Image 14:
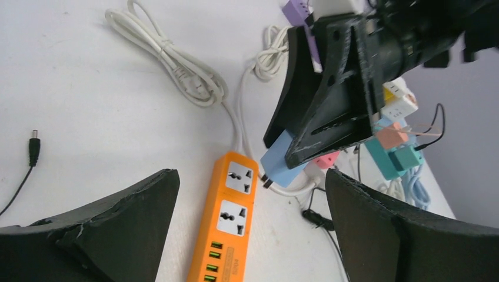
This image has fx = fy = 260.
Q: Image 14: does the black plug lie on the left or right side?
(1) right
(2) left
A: 2
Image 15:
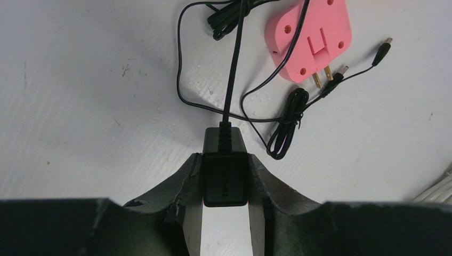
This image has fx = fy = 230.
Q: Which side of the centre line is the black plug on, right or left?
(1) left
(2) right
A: 2
